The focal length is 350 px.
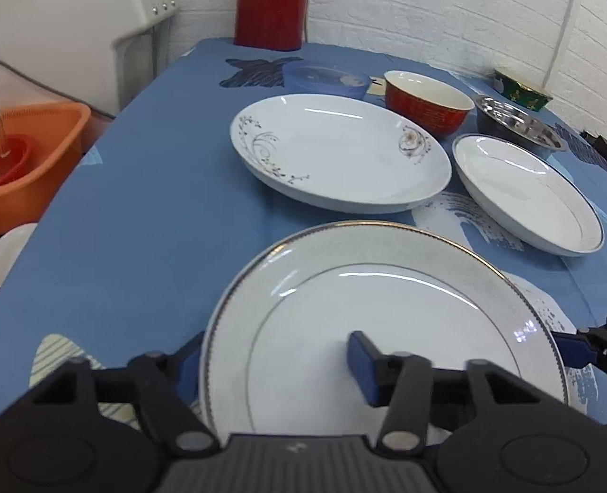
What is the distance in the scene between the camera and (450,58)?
71.0cm

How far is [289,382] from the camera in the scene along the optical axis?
0.141 m

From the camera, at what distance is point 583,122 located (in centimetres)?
80.0

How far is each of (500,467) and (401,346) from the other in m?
0.121

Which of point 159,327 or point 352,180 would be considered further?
point 352,180

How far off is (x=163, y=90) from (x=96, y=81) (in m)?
0.229

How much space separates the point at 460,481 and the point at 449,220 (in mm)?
243

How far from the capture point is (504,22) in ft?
2.057

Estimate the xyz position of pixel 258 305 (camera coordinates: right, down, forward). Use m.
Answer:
(-0.020, 0.026, 0.155)

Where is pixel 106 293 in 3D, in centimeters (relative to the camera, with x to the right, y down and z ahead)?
(-10.9, 2.6, 17.2)

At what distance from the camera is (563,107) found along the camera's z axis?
2.538 ft

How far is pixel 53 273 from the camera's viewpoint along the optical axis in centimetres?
17.4

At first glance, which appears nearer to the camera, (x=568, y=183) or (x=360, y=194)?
(x=360, y=194)

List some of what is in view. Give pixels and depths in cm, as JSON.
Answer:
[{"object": "silver-rimmed plate", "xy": [383, 317], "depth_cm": 17.5}]

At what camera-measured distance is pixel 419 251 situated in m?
0.193

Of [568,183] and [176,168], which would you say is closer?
[176,168]

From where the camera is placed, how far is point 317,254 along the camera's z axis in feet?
0.594

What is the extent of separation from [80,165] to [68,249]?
0.347ft
